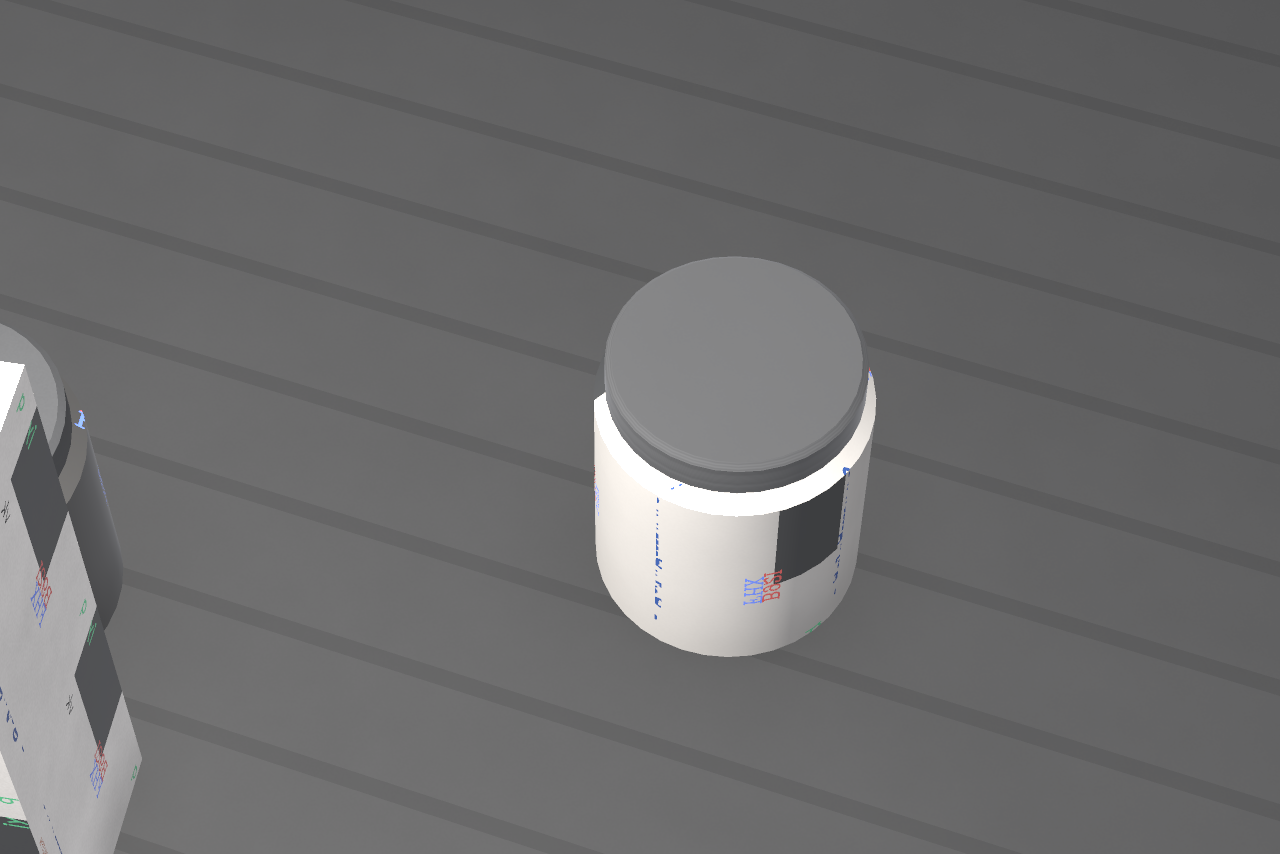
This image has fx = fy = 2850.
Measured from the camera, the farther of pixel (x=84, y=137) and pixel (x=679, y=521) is pixel (x=84, y=137).
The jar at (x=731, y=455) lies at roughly 80.5 cm from the camera.
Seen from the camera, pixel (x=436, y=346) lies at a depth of 95.9 cm.
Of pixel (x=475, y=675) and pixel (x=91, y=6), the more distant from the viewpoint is pixel (x=91, y=6).
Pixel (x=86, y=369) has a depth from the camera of 95.3 cm.
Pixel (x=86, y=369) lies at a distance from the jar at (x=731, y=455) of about 25.8 cm.
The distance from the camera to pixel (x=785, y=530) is 82.9 cm.
